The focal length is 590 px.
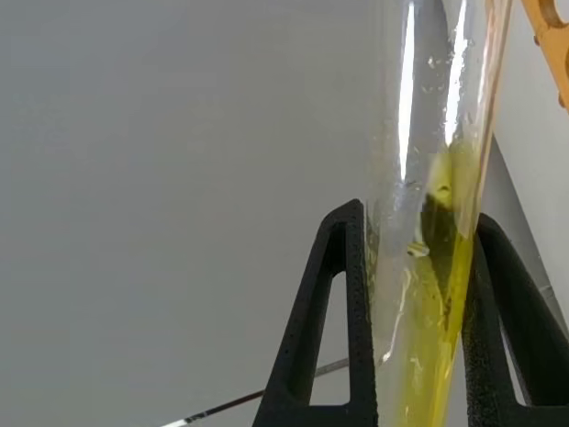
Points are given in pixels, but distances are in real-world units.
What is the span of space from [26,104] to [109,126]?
0.052m

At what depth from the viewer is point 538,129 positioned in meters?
0.380

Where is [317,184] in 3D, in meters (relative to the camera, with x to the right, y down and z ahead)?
(0.024, -0.020, 0.412)

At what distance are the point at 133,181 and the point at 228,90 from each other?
0.090 metres

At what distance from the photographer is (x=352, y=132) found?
424mm

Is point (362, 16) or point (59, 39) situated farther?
point (362, 16)

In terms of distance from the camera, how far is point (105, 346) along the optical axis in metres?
0.371

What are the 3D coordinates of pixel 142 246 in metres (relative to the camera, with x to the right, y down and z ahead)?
(-0.088, 0.021, 0.388)

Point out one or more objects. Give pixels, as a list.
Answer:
- slim glass tube [429, 195]

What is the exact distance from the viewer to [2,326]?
0.367 meters

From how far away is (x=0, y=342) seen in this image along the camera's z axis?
0.365 m

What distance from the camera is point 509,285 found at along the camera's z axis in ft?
0.336

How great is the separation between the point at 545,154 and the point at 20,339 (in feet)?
1.139

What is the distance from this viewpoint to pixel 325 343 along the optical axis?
0.386 m

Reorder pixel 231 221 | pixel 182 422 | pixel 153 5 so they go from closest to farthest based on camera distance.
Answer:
pixel 182 422 < pixel 231 221 < pixel 153 5

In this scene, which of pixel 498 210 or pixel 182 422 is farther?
pixel 498 210

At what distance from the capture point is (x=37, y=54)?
40.8 centimetres

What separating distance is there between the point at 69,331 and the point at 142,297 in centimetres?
4.6
